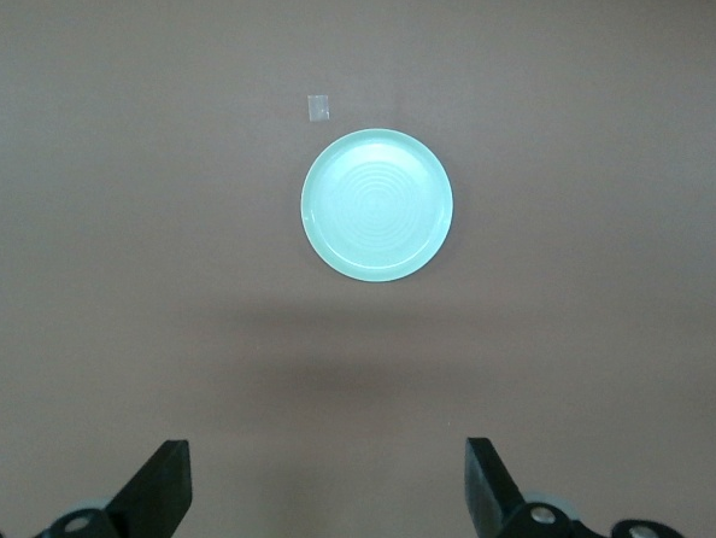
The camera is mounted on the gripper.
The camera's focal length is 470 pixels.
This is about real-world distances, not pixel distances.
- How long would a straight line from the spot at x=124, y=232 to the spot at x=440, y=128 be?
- 0.417 m.
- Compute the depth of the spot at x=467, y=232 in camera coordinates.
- 0.587 m.
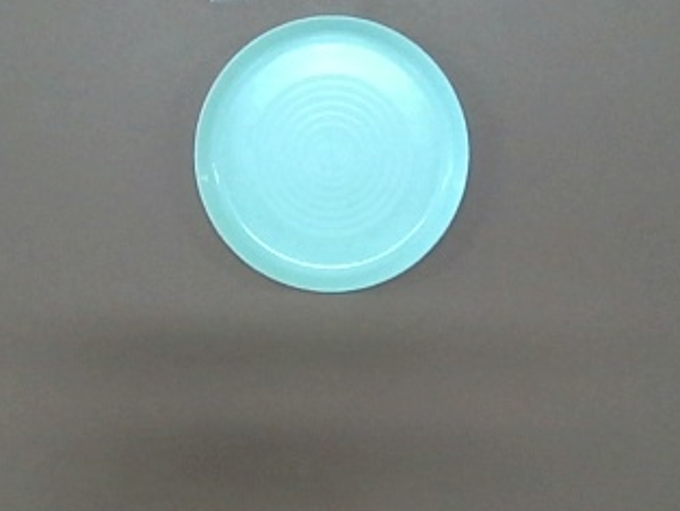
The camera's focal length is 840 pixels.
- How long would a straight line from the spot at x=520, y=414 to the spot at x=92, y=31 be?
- 0.403 m.
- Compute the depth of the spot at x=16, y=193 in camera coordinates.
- 0.577 m.
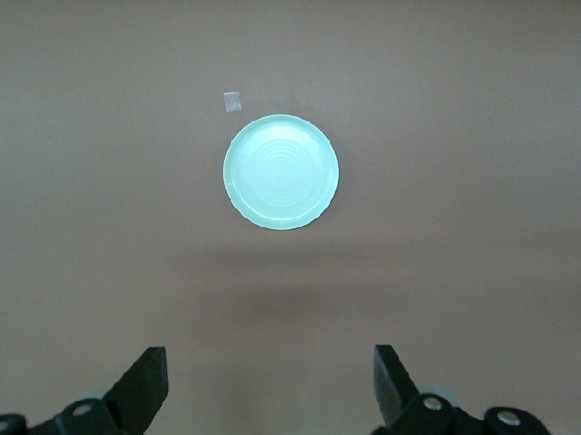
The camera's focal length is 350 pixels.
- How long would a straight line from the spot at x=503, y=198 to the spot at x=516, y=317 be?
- 0.215 m.
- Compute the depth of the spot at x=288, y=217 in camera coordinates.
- 0.588 m.
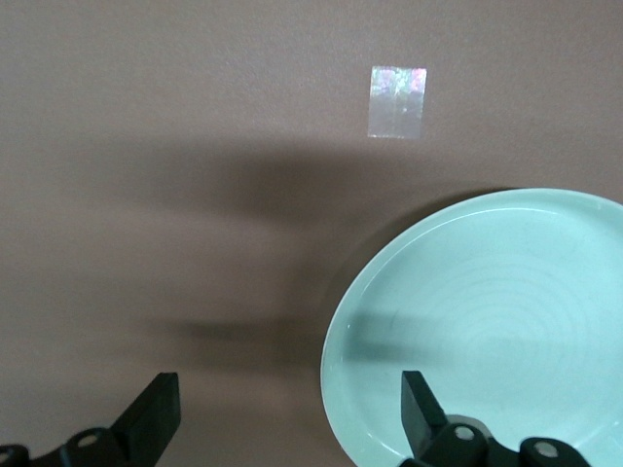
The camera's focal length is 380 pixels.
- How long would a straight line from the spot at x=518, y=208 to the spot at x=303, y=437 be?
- 0.172 m.
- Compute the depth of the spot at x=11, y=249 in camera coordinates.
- 0.187 m.
